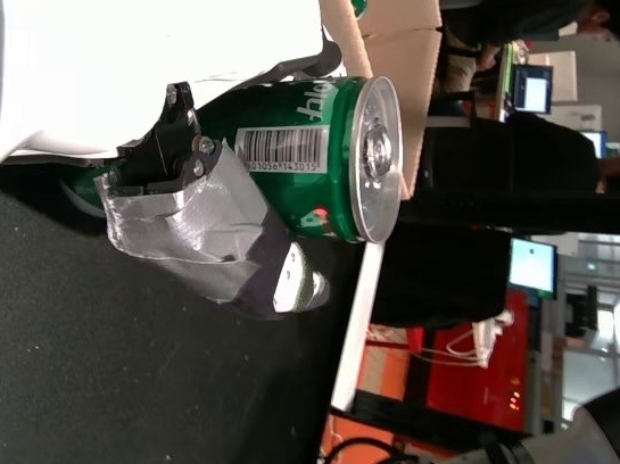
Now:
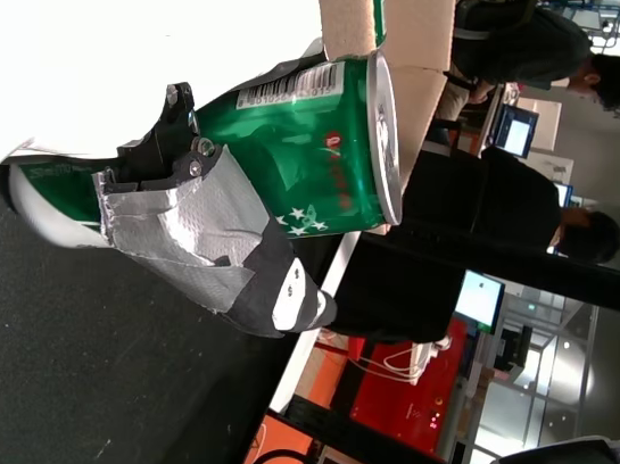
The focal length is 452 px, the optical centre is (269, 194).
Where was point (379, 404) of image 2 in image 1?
[452, 394]
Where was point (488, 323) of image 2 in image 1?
[548, 289]
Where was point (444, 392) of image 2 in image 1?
[518, 370]
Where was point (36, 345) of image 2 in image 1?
[72, 364]
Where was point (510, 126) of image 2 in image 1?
[525, 85]
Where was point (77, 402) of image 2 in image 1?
[127, 419]
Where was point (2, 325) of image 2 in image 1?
[33, 348]
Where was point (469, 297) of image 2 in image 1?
[522, 266]
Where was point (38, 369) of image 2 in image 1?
[78, 389]
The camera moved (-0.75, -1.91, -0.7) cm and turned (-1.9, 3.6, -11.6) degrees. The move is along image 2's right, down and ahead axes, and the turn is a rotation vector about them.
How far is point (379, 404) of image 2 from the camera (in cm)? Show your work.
Match in image 1: (452, 394)
Lens distortion: small
With the camera's turn undone = (452, 394) rotated by (1.9, -3.6, 11.6) degrees = (377, 401)
Parallax in y = 401 − 404 = -3 px, too small to triangulate
Estimated depth ≈ 337.2 cm
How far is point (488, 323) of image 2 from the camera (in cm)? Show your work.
Match in image 1: (548, 289)
Lens distortion: small
With the camera's turn undone = (548, 289) rotated by (1.9, -3.6, 11.6) degrees = (486, 320)
Parallax in y = 320 − 323 = -3 px, too small to triangulate
Estimated depth ≈ 217.3 cm
